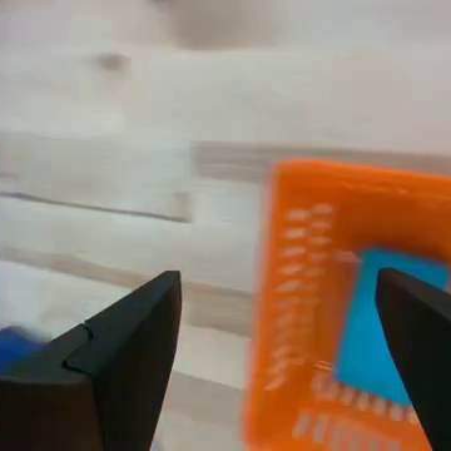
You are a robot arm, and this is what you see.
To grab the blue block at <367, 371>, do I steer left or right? To reach the blue block at <367, 371>, the hand has to go right.
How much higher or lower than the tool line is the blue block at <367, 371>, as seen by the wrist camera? In the wrist view, the vertical jog that puts the tool tip in line with the blue block at <367, 371> is 6.2 cm down.
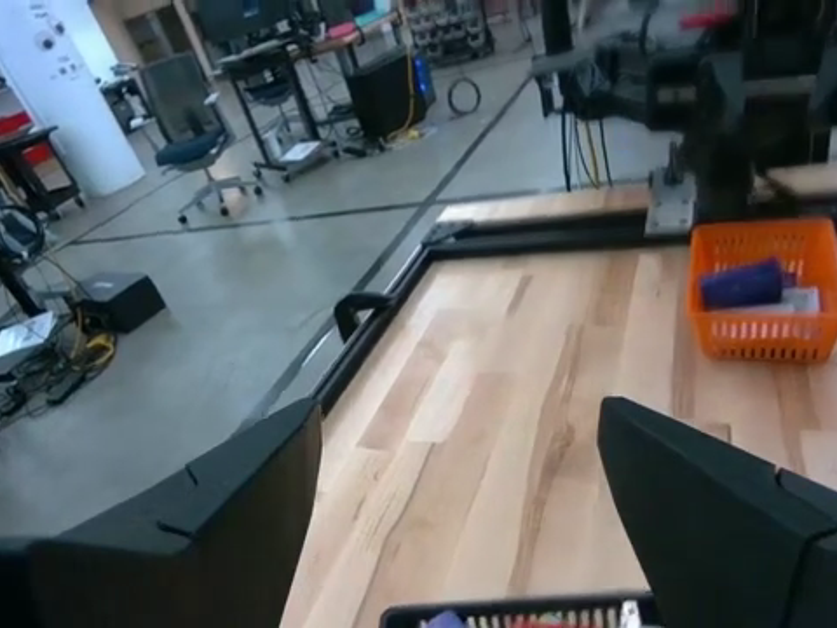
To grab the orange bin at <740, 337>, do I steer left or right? To reach the orange bin, the hand has to go right.
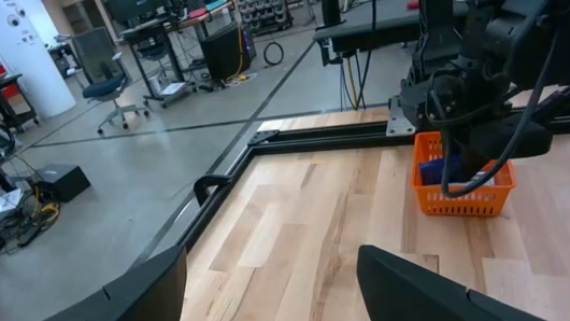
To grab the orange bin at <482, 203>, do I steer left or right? To reach the orange bin, the hand has to go right.
